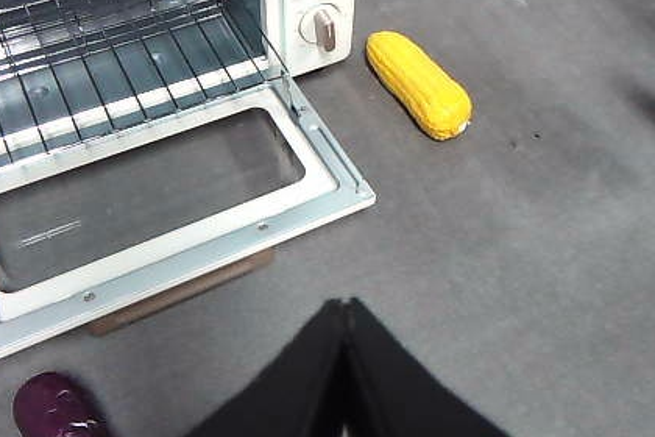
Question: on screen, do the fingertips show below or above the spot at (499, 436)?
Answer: above

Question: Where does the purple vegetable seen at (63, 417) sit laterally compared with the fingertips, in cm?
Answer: 16.5 left

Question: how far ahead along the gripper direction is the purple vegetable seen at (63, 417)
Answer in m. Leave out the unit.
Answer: 0.237

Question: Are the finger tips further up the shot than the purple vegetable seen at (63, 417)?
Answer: yes

